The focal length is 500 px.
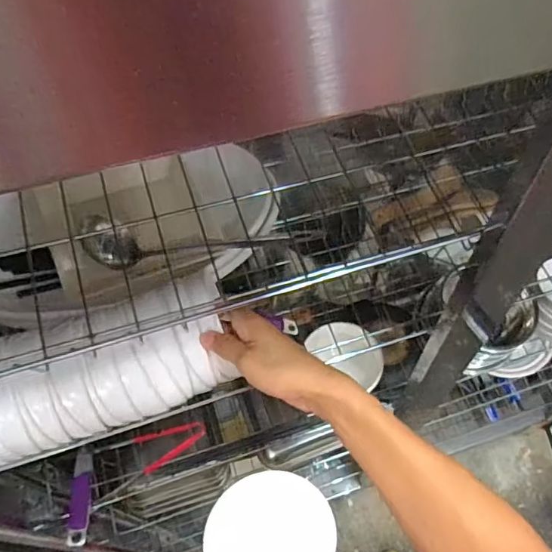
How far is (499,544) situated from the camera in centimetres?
34.6

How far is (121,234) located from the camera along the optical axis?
2.019 ft

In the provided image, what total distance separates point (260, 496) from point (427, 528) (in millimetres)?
154

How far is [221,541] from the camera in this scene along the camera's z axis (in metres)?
0.42

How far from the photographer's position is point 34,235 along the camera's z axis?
0.62 meters

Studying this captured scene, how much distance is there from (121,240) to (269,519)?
0.36 metres

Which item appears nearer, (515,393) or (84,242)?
(84,242)

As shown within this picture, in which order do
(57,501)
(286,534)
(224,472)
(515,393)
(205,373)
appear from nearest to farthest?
(286,534), (205,373), (57,501), (224,472), (515,393)

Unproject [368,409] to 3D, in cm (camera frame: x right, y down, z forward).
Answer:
(7.9, 11.4, 40.5)

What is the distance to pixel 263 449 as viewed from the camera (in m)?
0.95

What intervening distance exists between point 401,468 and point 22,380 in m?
0.34

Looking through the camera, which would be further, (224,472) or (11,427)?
(224,472)

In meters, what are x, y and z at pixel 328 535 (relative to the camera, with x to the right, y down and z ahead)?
(0.049, 0.244, 0.436)

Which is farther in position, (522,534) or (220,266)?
(220,266)

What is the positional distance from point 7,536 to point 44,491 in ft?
0.41

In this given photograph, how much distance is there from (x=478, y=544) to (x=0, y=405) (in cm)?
42.9

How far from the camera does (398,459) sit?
387 millimetres

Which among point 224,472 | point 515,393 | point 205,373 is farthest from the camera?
point 515,393

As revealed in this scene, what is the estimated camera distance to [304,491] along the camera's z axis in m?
0.45

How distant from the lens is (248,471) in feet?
3.21

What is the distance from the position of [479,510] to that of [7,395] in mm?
418

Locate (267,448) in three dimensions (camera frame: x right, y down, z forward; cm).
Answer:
(-1.5, 34.4, 94.9)

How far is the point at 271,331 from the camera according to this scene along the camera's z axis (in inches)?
17.68
